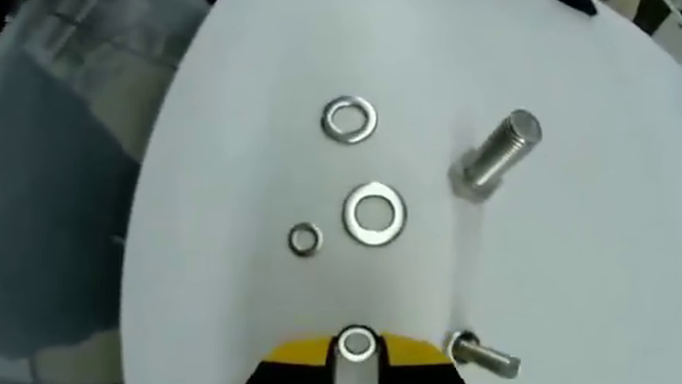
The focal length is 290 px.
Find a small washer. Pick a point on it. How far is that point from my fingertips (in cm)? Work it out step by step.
Where the fingertips would meet: at (355, 342), depth: about 12.5 cm
Small washer: at (344, 103), depth: about 17.8 cm
Forward = object depth - fingertip depth = 17.8 - 12.5 = 5.3 cm
Right of the fingertips: about -0.6 cm
Down from the fingertips: about -13.2 cm
Straight-line distance = sqrt(forward^2 + right^2 + down^2) = sqrt(5.3^2 + (-0.6)^2 + (-13.2)^2) = 14.2 cm
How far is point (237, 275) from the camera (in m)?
0.15
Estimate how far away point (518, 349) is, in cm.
13.5
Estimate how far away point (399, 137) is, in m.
0.17
